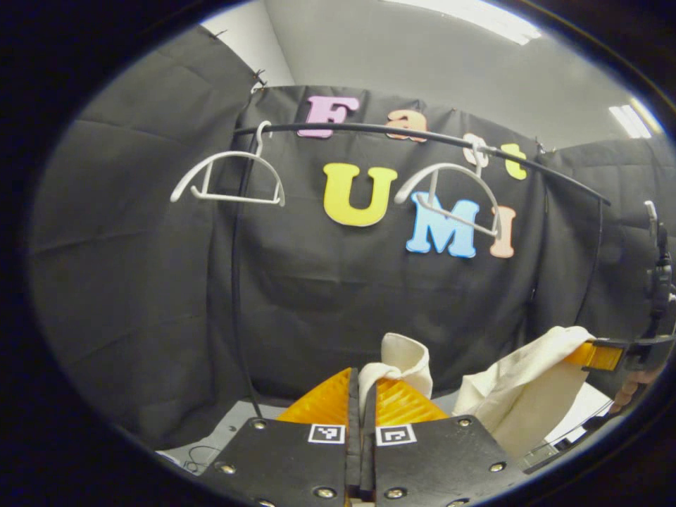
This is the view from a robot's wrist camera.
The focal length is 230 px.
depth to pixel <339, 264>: 51.5cm
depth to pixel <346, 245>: 51.3cm
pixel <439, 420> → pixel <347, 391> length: 5.4cm
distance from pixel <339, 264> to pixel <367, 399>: 43.1cm
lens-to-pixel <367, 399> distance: 8.7cm
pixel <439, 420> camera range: 5.8cm
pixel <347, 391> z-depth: 9.9cm
